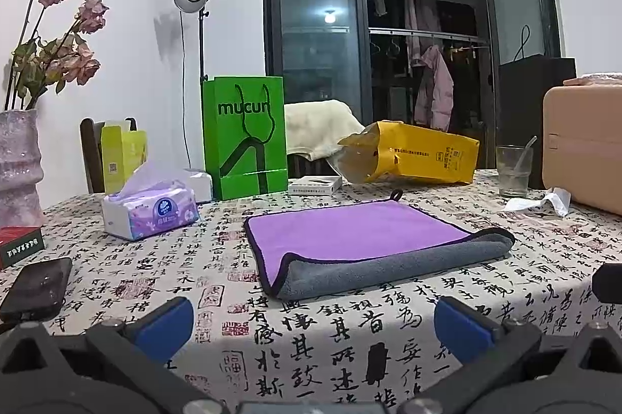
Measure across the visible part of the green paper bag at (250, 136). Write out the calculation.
Physical size ≈ 18.8 cm
Edge pixels: (203, 139), (284, 135)
Size in pixels = √((284 - 203)² + (139 - 135)²) = 81 px
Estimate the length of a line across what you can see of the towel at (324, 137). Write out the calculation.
Physical size ≈ 27.1 cm
Edge pixels: (321, 101), (326, 157)
Size in pixels = √((326 - 321)² + (157 - 101)²) = 56 px
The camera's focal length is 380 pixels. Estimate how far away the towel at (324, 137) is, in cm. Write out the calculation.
Distance = focal length × physical size / size in pixels = 380 × 27.1 / 56 = 183.9 cm
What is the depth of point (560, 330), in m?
0.324
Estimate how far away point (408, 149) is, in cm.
78.0
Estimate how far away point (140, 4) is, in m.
1.503
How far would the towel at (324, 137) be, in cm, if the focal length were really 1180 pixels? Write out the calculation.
Distance = focal length × physical size / size in pixels = 1180 × 27.1 / 56 = 571.0 cm
